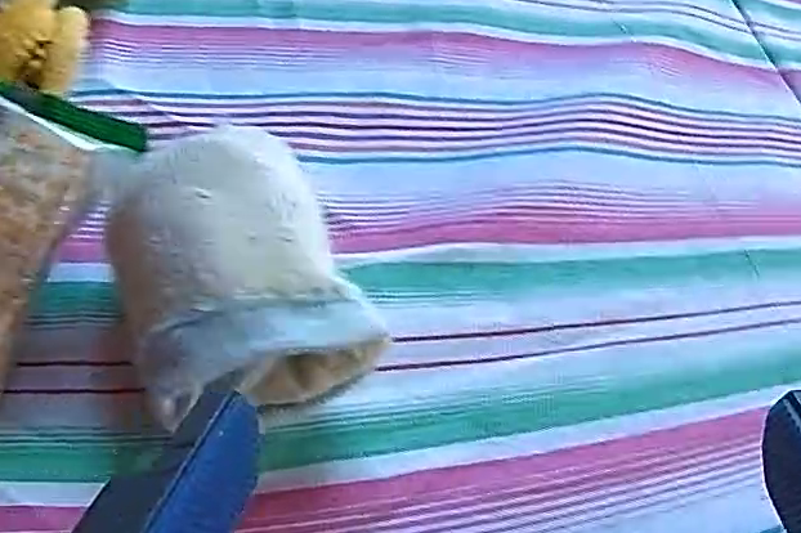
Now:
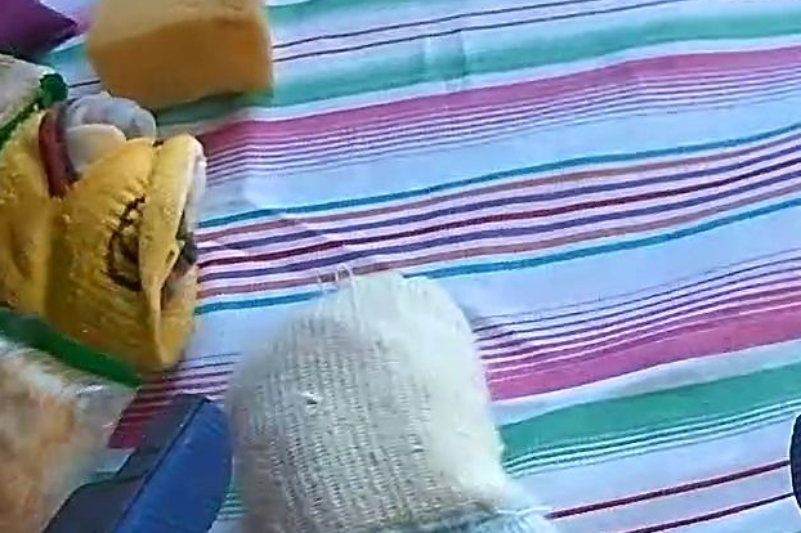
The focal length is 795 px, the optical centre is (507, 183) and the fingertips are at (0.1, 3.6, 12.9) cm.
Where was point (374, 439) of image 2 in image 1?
[255, 227]
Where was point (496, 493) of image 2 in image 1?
[343, 286]
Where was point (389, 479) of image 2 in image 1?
[268, 256]
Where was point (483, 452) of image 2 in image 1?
[333, 256]
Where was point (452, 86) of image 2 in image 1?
[281, 24]
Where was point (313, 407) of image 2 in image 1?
[205, 200]
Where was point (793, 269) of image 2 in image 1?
[553, 194]
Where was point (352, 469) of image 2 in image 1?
[239, 246]
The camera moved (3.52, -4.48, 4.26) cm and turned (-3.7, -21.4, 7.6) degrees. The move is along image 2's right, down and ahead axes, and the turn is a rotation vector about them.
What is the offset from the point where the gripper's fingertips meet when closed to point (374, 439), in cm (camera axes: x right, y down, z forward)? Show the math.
In image 1: (255, 227)
Lens distortion: small
Without the rotation = (255, 227) rotated by (3.7, 21.4, -7.6) degrees = (564, 186)
Shift in y = 186 - 439 = -253 px
Pixels from centre = 186 - 183 = 3 px
Depth = (focal length × move down - pixels from centre × move ahead) / shift = (795 × (-4.48) - 3 × 4.26) / (-253) = (-3561.6 - 12.78) / (-253) = -3574.38 / (-253) = 14.1 cm
Right of the camera ≈ -2.5 cm
Down from the camera ≈ 4.8 cm
From the fingertips = (right, down, depth) - fingertips = (-2.5, 4.8, 14.1) - (0.1, 3.6, 12.9) = (-2.6, 1.2, 1.2) cm
Between the fingers? maybe
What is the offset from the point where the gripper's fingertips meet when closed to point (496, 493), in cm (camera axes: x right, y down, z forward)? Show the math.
In image 1: (343, 286)
Lens distortion: large, but it has little effect on this depth
Without the rotation = (343, 286) rotated by (3.7, 21.4, -7.6) degrees = (654, 234)
Shift in y = 234 - 493 = -259 px
Pixels from centre = 234 - 183 = 51 px
Depth = (focal length × move down - pixels from centre × move ahead) / shift = (795 × (-4.48) - 51 × 4.26) / (-259) = (-3561.6 - 217.26) / (-259) = -3778.86 / (-259) = 14.6 cm
Right of the camera ≈ -0.2 cm
Down from the camera ≈ 6.0 cm
From the fingertips = (right, down, depth) - fingertips = (-0.2, 6.0, 14.6) - (0.1, 3.6, 12.9) = (-0.3, 2.4, 1.7) cm
Between the fingers? no
